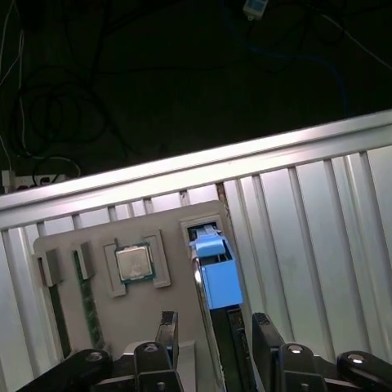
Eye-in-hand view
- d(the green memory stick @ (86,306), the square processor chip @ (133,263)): 2.4 in
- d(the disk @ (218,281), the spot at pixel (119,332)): 7.9 in
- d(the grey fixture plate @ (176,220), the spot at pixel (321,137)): 7.1 in
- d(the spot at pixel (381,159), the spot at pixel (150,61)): 40.0 in
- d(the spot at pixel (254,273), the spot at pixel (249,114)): 36.8 in
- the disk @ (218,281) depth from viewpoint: 7.4 in
